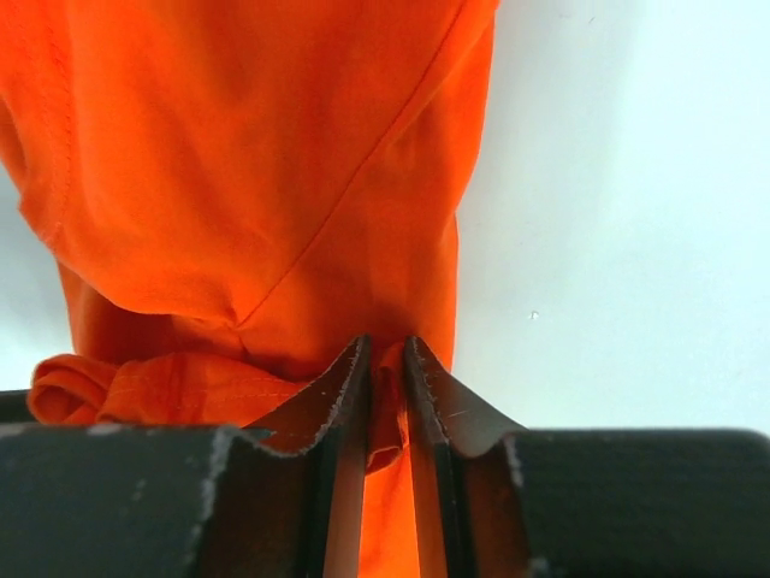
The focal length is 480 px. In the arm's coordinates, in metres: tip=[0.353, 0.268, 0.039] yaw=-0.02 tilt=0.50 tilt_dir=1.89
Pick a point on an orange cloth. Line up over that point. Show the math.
Orange cloth: at (242, 174)
Where the gripper would land: (385, 338)
Gap right in the picture ≈ -0.040 m
Gap up in the picture ≈ 0.050 m
Picture right, in the arm's axes = (cos(yaw), sin(yaw)) = (cos(-0.02), sin(-0.02)) = (1.000, -0.020)
Picture up, in the arm's axes = (-sin(yaw), cos(yaw)) = (0.020, 1.000)
Move = gap right × picture right + gap up × picture up = -0.040 × (1.000, -0.020) + 0.050 × (0.020, 1.000) = (-0.039, 0.051) m
Target = tip + move = (0.353, 0.268) + (-0.039, 0.051) = (0.314, 0.319) m
Length of the move = √((-0.039)² + 0.051²) = 0.064 m
Lined up to begin with (within 0.02 m)? 0.064 ≥ 0.02, so no
